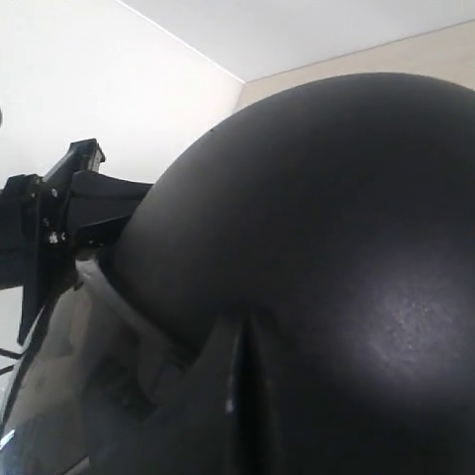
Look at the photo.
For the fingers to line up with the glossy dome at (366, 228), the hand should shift 3 centimetres right.
